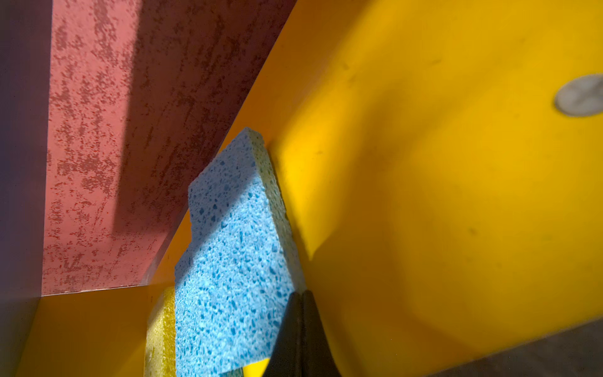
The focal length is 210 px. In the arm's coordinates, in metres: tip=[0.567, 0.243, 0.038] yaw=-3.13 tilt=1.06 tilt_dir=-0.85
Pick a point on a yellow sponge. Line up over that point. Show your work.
Yellow sponge: at (160, 351)
Spot straight below the gripper: (298, 305)
Offset right in the picture ≈ -0.184 m
Offset up in the picture ≈ -0.069 m
Picture right, in the arm's axes = (cos(yaw), sin(yaw)) = (cos(-3.13), sin(-3.13)) = (-1.000, -0.012)
Picture up, in the arm's axes = (-sin(yaw), cos(yaw)) = (0.012, -1.000)
Move = offset right × picture right + offset up × picture up = -0.184 × (-1.000, -0.012) + (-0.069) × (0.012, -1.000) = (0.183, 0.071) m
Goal = tip + move = (0.567, 0.243) + (0.183, 0.071) = (0.750, 0.314) m
Distance to move = √(0.183² + 0.071²) = 0.196 m
Lined up to begin with (within 0.02 m)? 0.196 ≥ 0.02, so no
